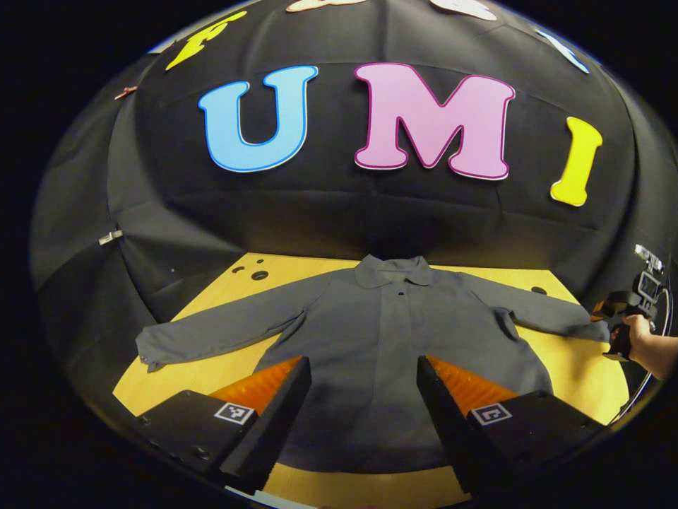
How far away does the surface at (244, 163) sit from the point where this was shot? Answer: About 0.514 m
For this image, determine the depth of the surface at (182, 308). Answer: About 0.752 m
Can you tell how far the surface at (435, 114) is from the camera? Answer: About 0.349 m
Check which of the surface at (404, 141) and the surface at (306, 166) is farther from the camera. Answer: The surface at (306, 166)
Estimate how far from the lens the surface at (366, 162) is. Answer: About 0.462 m
Can you measure the surface at (306, 166) to the surface at (404, 141)? Answer: About 0.234 m
